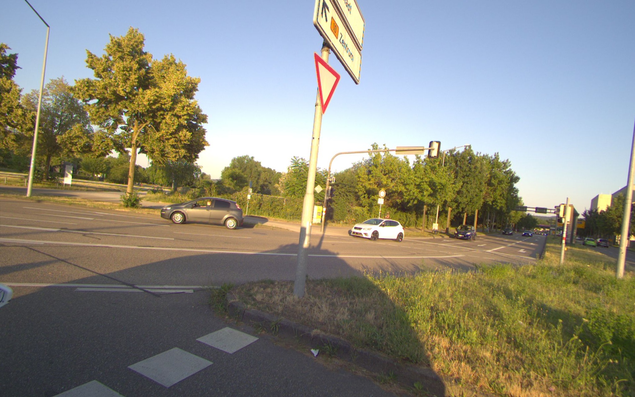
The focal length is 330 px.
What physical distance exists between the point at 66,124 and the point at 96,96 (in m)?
11.6

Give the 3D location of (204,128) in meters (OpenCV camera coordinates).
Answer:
(-7.80, -5.14, 22.23)

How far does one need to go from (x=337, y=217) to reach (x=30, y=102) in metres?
27.3

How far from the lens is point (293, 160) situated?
107 feet

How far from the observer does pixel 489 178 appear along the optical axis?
163 ft

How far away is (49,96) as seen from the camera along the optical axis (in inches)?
1083

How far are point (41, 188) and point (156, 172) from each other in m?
21.9

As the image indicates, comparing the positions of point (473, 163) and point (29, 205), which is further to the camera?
point (473, 163)

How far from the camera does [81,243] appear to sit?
7840 millimetres

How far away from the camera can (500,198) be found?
54695 millimetres

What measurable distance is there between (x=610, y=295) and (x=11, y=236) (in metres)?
14.3

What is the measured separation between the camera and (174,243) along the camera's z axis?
9.79 metres

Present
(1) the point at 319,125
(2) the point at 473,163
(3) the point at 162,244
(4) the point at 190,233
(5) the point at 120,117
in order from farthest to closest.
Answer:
(2) the point at 473,163 → (5) the point at 120,117 → (4) the point at 190,233 → (3) the point at 162,244 → (1) the point at 319,125

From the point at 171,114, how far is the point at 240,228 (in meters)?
8.01

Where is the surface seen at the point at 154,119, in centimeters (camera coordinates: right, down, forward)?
(-947, -486, 1876)

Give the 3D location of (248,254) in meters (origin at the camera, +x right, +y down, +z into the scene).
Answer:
(-2.00, 1.30, 9.32)

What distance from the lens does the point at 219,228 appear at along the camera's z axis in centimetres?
1667

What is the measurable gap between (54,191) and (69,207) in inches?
461

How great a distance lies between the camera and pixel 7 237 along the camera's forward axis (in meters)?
7.55

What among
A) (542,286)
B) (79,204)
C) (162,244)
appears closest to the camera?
(542,286)

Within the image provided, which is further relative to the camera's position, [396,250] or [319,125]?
[396,250]

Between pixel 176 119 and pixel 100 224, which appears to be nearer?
pixel 100 224

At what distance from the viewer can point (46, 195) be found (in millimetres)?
22219
